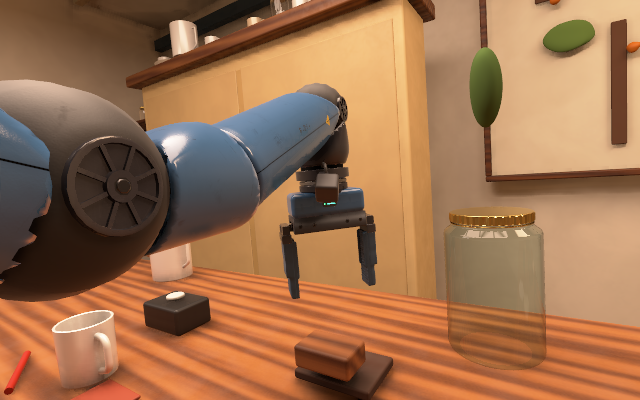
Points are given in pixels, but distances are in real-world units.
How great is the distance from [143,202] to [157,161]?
2.3 centimetres

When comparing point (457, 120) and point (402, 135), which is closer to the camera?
point (402, 135)

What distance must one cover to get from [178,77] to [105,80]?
1379 mm

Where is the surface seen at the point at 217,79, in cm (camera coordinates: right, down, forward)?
(-67.4, -79.2, 218.7)

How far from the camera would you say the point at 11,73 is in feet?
8.709

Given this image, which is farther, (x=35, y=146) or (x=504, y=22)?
(x=504, y=22)

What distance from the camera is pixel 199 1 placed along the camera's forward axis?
320.0 centimetres

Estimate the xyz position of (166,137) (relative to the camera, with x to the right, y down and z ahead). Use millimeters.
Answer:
(-86, -35, 186)

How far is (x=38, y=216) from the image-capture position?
0.113 m

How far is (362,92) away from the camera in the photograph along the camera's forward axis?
1654 mm

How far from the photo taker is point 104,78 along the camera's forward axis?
3.233m

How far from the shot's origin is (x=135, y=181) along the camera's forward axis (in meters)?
0.141

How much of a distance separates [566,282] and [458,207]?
0.732 meters

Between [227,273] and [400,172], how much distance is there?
3.007ft

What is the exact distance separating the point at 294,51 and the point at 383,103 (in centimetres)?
62.1

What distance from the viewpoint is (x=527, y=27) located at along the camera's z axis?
1.831 m

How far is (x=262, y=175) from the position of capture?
0.246 m

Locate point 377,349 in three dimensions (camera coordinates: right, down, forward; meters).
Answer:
(0.104, 0.271, 0.602)

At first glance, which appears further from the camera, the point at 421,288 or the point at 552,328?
the point at 421,288

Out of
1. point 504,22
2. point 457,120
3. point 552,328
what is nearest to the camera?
point 552,328

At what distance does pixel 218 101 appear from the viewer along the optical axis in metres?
2.203

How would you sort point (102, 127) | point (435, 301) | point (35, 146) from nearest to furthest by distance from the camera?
point (35, 146)
point (102, 127)
point (435, 301)

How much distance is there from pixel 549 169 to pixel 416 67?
0.947 meters
